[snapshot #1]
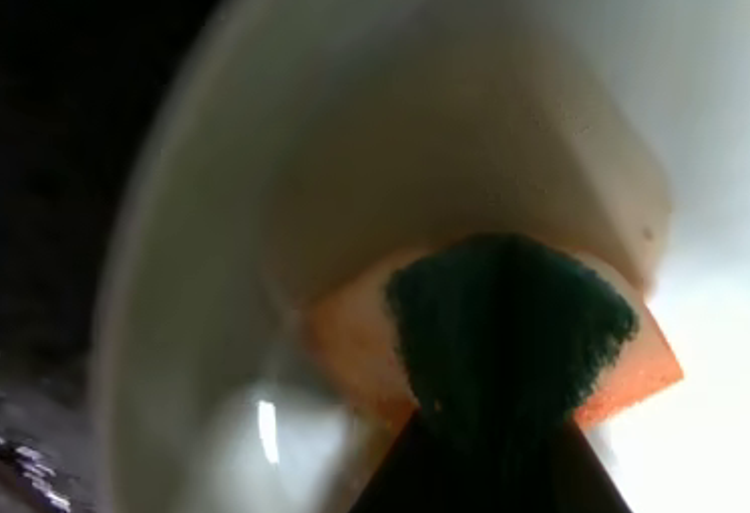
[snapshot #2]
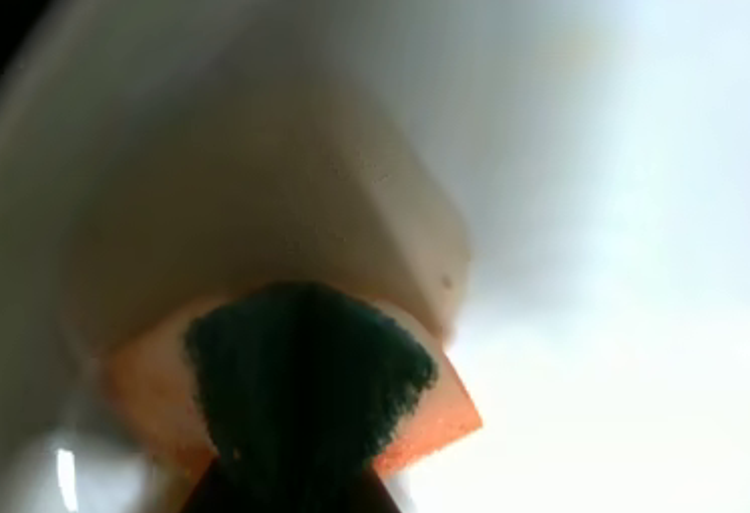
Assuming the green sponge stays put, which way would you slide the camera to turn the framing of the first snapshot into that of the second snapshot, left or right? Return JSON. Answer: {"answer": "right"}
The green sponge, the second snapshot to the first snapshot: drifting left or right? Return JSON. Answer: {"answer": "right"}
